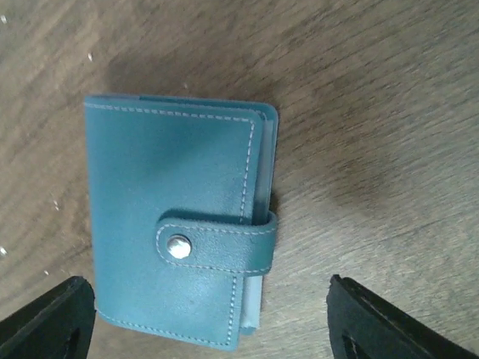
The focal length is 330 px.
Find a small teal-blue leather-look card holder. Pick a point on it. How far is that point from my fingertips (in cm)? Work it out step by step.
Where the fingertips would meet: pixel (211, 296), depth ≈ 9.5 cm
Small teal-blue leather-look card holder: pixel (164, 186), depth ≈ 12.8 cm
Ahead = object depth - fingertip depth = 12.8 - 9.5 = 3.3 cm
Right of the fingertips ≈ -1.7 cm
Down from the fingertips ≈ -3.1 cm
Total distance = √(ahead² + right² + down²) = √(3.3² + (-1.7)² + (-3.1)²) = 4.8 cm
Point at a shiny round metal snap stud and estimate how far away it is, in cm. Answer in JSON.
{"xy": [179, 247], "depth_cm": 12.8}
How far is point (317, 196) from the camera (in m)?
0.127
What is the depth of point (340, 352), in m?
0.090
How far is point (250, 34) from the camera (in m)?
0.121
